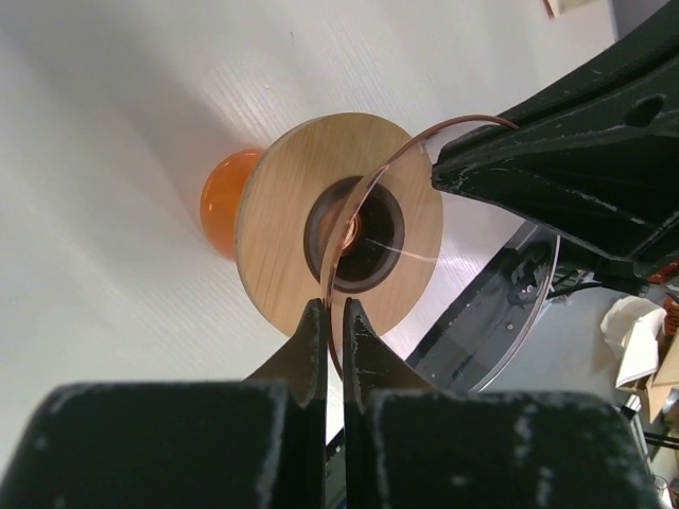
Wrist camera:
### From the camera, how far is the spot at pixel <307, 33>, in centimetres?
31.3 centimetres

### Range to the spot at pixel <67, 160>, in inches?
9.8 inches

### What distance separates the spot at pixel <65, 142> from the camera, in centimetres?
24.6 centimetres

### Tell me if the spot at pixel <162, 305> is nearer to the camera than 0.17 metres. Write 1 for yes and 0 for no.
0

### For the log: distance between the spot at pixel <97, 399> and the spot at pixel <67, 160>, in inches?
10.6 inches

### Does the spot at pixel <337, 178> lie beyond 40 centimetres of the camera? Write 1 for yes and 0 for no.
0

